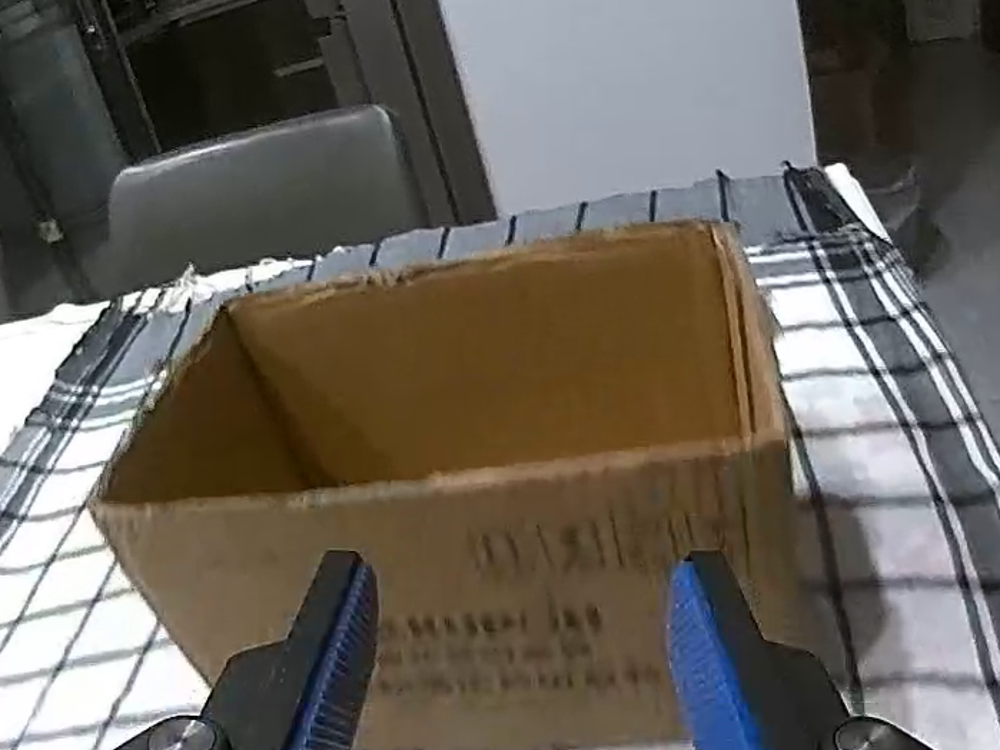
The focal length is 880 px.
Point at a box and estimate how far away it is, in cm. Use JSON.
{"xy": [528, 427], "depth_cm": 41.2}
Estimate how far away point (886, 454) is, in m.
0.419
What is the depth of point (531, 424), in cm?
41.2
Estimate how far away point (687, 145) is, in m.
1.519
